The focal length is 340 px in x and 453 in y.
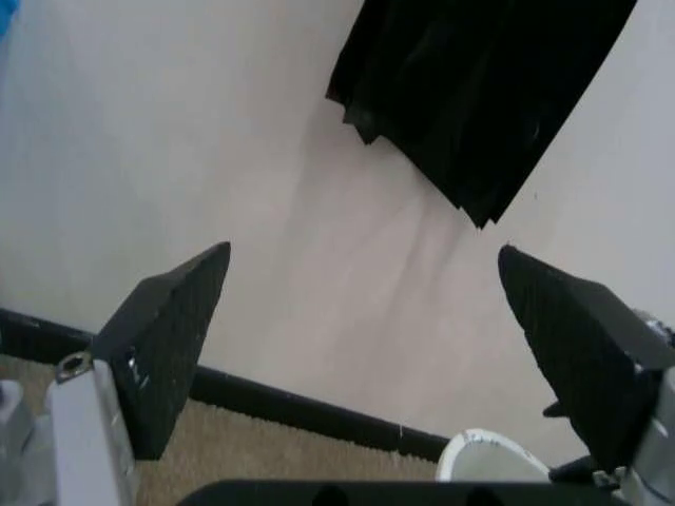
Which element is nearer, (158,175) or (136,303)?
(136,303)

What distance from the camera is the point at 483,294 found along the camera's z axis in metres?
0.565

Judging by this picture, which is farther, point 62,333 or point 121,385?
point 62,333

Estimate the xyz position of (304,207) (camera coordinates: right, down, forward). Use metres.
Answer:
(-0.041, -0.047, 0.442)

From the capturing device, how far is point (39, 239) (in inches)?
15.49

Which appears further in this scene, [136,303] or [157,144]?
[157,144]

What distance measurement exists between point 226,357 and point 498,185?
426 mm

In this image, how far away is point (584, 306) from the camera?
8.9cm

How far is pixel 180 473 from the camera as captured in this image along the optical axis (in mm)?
461

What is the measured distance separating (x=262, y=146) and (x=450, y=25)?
0.225 metres

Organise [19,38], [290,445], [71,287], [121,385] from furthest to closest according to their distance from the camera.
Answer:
[290,445]
[71,287]
[19,38]
[121,385]

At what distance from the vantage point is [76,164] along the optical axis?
369mm

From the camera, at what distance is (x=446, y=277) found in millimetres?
539

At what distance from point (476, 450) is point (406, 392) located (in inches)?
10.91

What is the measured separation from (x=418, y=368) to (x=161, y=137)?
483 millimetres

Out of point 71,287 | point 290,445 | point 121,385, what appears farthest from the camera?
point 290,445

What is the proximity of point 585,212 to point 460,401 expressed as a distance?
0.333 m

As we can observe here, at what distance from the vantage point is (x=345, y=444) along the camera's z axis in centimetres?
63.4

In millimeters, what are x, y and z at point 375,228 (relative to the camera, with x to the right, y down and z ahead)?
(56, -29, 477)

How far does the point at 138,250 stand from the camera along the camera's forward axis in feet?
1.384

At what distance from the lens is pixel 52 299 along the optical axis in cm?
42.6

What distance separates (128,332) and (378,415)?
0.618 m

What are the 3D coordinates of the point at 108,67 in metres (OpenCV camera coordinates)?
(-0.229, -0.142, 0.338)
